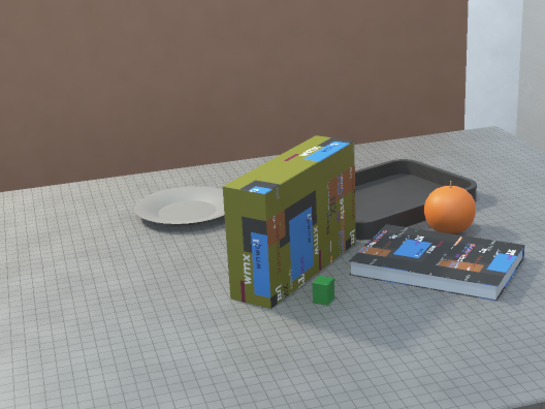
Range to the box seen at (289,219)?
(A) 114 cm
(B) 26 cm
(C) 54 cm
(A)
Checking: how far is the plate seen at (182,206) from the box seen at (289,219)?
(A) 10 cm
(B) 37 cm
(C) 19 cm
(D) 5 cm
(B)
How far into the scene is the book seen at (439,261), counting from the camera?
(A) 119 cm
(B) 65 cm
(A)
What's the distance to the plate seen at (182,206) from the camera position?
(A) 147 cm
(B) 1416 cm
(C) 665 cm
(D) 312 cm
(A)
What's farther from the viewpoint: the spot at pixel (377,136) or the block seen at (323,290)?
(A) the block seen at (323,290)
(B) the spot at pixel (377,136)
(B)
